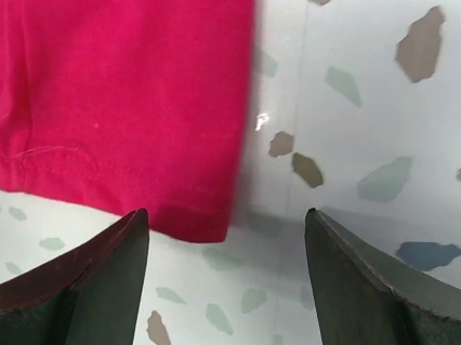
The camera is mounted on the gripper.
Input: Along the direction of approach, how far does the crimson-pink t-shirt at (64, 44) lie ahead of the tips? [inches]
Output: ~2.3 inches.
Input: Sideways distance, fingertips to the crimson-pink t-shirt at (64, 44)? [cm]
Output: Left by 6.2 centimetres.
